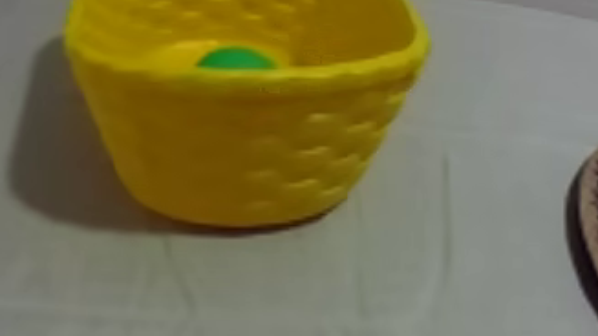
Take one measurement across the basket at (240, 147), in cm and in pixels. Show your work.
Physical span ≈ 17.2 cm
Edges: (67, 49), (409, 87)
Span in the image = √((409 - 67)² + (87 - 49)²) = 344 px
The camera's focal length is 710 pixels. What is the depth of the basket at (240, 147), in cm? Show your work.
Depth = focal length × physical span / span in the image = 710 × 17.2 / 344 = 35.5 cm
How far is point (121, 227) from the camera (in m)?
0.404
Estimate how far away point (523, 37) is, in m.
0.634
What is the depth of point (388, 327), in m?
0.369
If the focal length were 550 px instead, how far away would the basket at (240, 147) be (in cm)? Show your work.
Depth = focal length × physical span / span in the image = 550 × 17.2 / 344 = 27.5 cm
